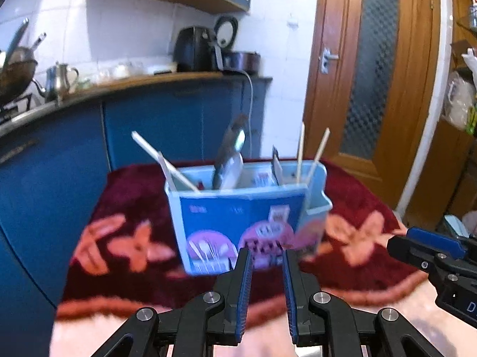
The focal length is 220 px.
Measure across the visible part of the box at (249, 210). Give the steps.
True size ≈ 12.8 cm
Opposite edges: (244, 164), (257, 268)
Apparent size = sqrt((257 - 244)^2 + (268 - 164)^2) = 105 px
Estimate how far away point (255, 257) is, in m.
0.252
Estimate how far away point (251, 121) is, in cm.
138.2
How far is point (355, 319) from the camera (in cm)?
6.8
